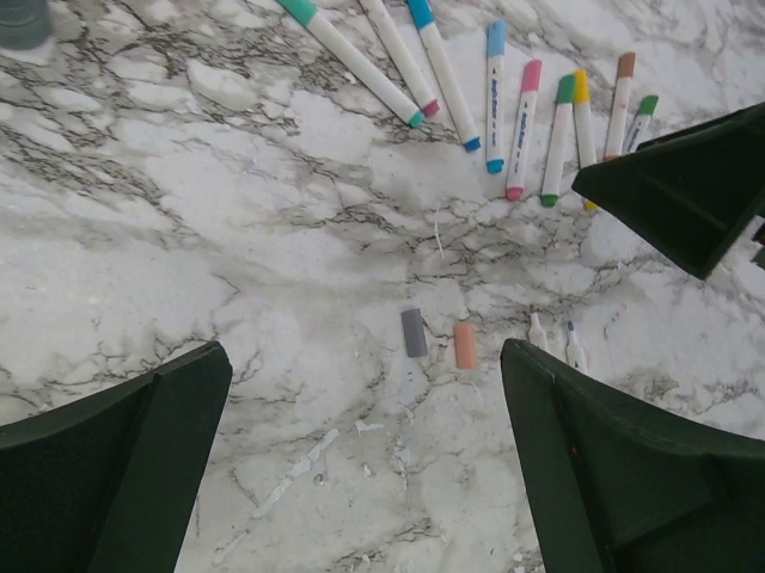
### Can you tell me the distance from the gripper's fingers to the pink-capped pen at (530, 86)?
31.4 centimetres.

